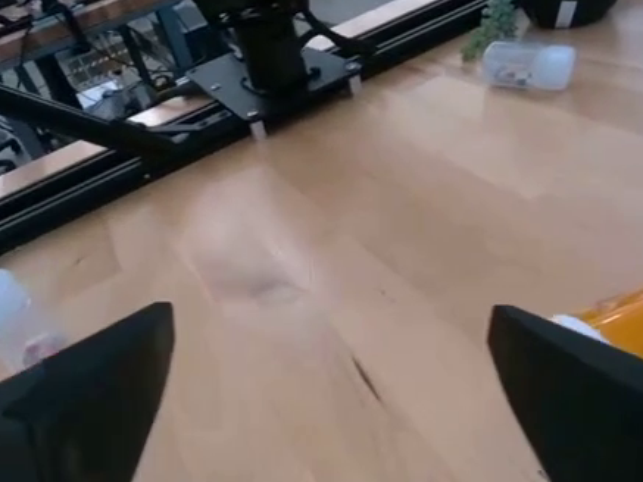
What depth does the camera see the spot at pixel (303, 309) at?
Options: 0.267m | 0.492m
0.267m
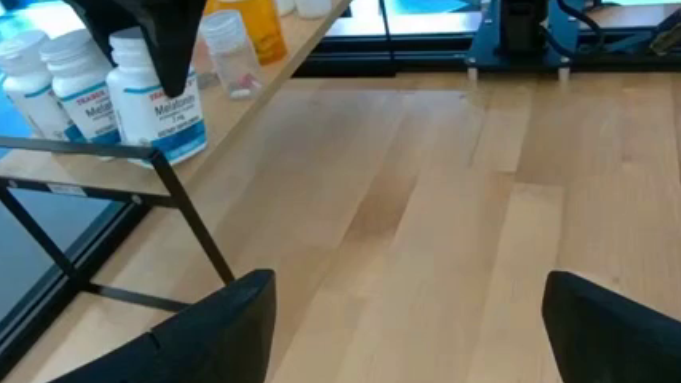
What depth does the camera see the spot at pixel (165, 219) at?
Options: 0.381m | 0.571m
0.571m
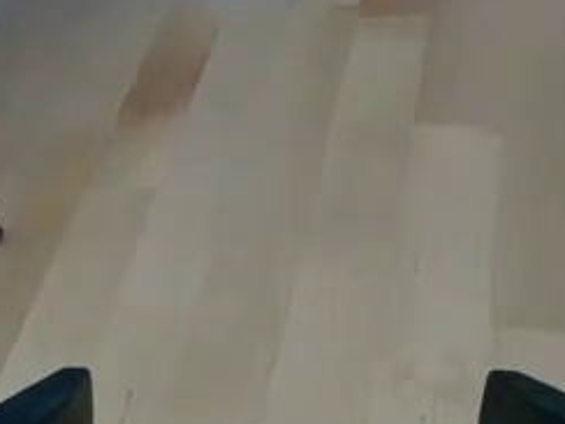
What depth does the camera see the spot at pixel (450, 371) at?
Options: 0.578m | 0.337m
0.337m
